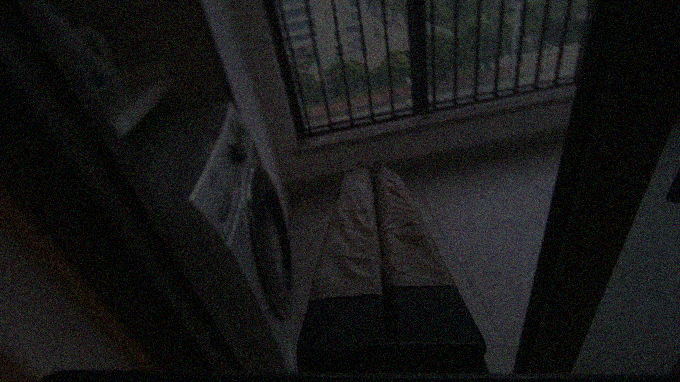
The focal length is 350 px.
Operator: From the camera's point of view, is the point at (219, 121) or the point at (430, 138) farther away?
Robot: The more distant is the point at (430, 138).
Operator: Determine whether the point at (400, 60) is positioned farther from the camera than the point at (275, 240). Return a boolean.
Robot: true
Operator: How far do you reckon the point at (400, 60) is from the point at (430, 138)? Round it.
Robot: Just about 49 cm.
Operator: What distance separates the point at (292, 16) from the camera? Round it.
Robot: Roughly 172 cm.
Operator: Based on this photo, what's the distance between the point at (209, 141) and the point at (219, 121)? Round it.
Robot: My estimate is 14 cm.
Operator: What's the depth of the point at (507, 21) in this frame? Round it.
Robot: Its depth is about 185 cm.
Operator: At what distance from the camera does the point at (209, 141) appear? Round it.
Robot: 86 cm from the camera.
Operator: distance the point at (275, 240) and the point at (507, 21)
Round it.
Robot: 172 cm or so.
